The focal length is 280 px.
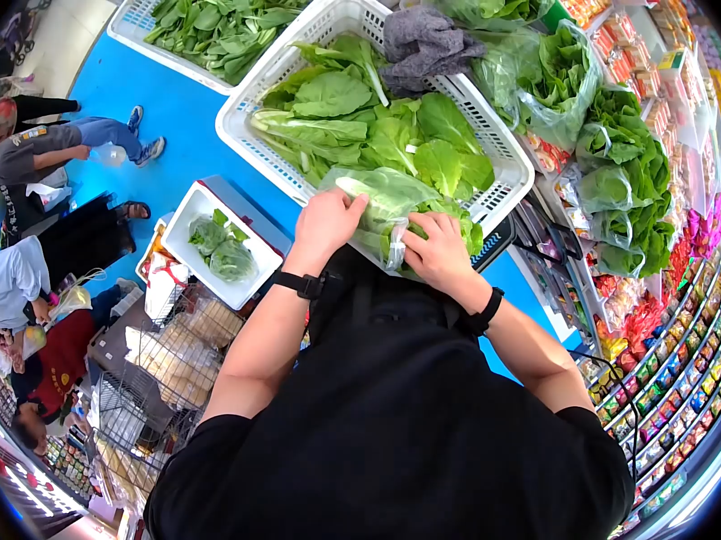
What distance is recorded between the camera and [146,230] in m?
1.436

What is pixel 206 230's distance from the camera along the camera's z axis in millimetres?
1229

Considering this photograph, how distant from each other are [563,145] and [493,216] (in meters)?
0.268

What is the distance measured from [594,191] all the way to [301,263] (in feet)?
2.201

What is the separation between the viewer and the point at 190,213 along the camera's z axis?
1.189 metres

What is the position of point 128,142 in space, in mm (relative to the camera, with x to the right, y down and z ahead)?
(-1283, -690, 996)

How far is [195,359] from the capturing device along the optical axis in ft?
3.057

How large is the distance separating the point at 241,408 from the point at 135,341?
37.68 inches

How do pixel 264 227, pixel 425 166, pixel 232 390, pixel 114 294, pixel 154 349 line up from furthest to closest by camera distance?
1. pixel 114 294
2. pixel 264 227
3. pixel 154 349
4. pixel 425 166
5. pixel 232 390

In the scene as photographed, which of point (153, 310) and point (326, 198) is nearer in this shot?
point (326, 198)

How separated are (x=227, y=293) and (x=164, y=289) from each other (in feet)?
1.226

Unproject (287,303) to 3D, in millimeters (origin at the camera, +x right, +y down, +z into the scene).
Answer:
(-105, 49, 390)

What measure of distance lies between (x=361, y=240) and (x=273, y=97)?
425 mm

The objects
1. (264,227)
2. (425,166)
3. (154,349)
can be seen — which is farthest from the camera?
(264,227)

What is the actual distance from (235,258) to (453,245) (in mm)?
1178

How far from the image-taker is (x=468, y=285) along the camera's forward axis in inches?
17.37

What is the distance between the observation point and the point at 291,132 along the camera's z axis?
0.564 meters

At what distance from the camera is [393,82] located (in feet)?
1.729

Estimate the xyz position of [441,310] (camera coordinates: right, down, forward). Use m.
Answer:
(0.139, 0.071, 0.463)

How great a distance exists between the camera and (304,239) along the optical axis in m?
0.415

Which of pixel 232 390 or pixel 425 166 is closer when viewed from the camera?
pixel 232 390

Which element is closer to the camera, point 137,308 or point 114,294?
point 137,308

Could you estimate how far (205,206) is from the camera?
1.207m
